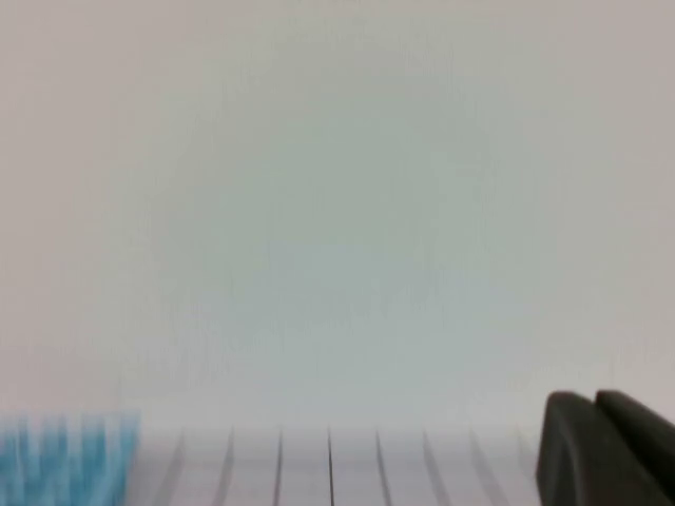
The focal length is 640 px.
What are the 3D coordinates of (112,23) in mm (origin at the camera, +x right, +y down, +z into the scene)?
(-195, -214, 579)

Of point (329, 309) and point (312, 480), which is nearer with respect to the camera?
point (312, 480)

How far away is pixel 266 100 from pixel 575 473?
21.54 inches

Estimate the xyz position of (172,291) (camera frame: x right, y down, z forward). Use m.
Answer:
(-0.155, 0.030, 0.630)

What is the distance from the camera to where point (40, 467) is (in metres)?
0.48

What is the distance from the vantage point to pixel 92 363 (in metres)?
0.64

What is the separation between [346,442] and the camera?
2.075 feet

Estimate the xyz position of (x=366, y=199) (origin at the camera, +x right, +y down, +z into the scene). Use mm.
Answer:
(36, -59, 618)

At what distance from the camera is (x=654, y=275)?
645 millimetres

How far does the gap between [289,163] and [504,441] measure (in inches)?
13.74

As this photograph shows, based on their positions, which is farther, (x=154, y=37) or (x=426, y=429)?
(x=426, y=429)

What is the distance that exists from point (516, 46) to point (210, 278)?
36.4 cm

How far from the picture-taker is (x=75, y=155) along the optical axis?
1.974 feet

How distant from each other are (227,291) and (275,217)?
8.9 cm

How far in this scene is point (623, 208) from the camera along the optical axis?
628mm

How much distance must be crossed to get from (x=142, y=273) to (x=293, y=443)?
0.22m

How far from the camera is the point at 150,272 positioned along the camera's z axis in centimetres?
62.5

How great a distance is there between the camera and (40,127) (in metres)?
0.59

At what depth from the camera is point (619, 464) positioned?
86mm

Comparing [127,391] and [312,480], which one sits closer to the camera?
[312,480]

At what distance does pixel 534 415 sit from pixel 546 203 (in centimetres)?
22.1
